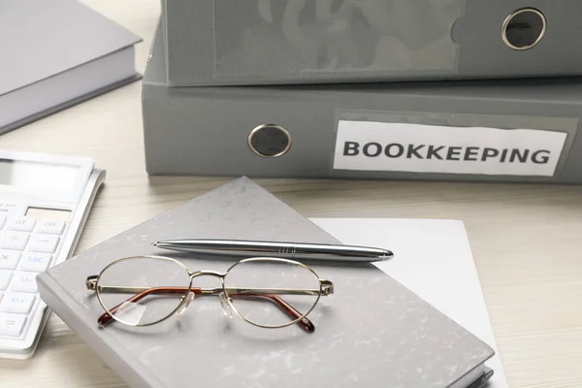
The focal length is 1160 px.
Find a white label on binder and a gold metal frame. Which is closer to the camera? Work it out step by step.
White label on binder: pixel (446, 149), depth ≈ 73.8 cm
Gold metal frame: pixel (219, 292), depth ≈ 62.4 cm
Compare the depths: 62.4 < 73.8
Closer: gold metal frame
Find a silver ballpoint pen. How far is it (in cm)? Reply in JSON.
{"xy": [277, 248], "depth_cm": 64.8}
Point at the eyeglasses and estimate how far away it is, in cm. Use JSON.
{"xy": [234, 291], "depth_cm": 62.3}
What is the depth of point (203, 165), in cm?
74.2
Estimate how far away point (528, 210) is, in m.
0.743
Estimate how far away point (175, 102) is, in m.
0.712
